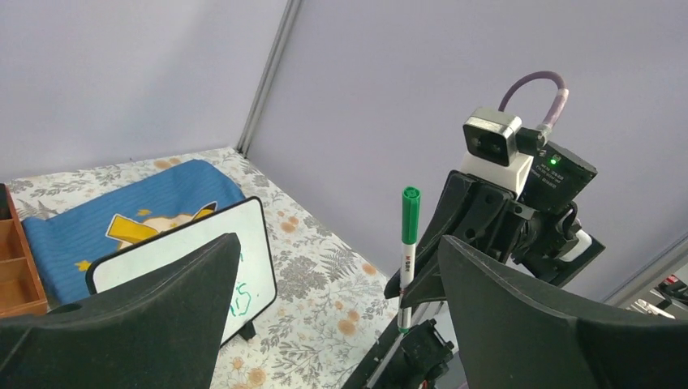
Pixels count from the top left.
Q: What is the depth value of the board at (178, 247)?
A: 18.7 in.
Q: Please report the distance between the lens and the surface at (38, 244).
A: 20.7 in.
Q: Which of the surface at (133, 263) and the surface at (320, 44) is at the greater distance from the camera?
A: The surface at (320, 44).
